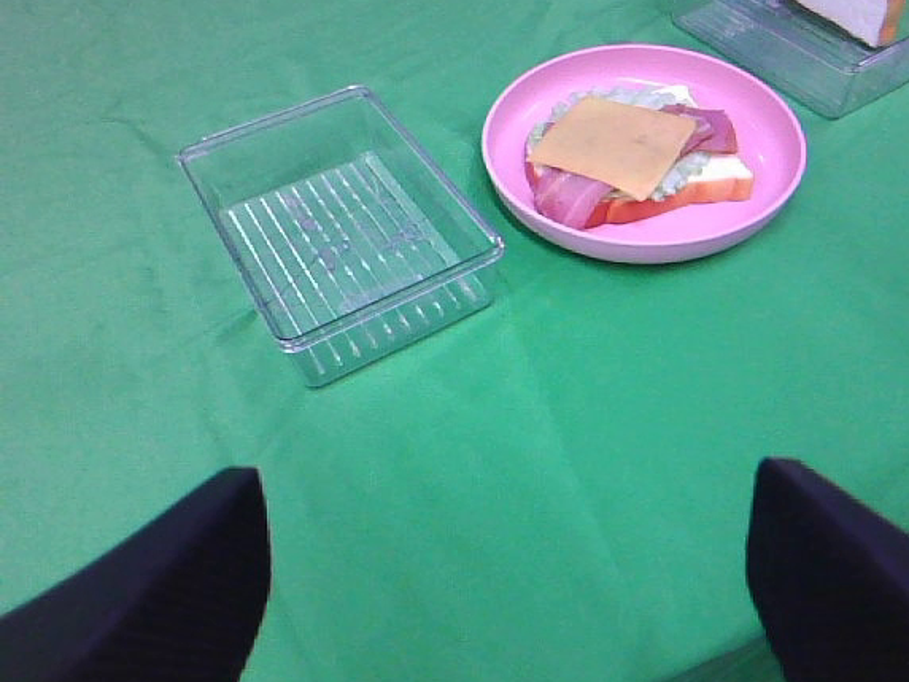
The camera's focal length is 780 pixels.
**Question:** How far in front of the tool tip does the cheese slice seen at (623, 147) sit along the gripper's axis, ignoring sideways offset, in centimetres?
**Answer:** 41.3 cm

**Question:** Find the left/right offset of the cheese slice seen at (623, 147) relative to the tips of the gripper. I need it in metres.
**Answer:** 0.083 m to the right

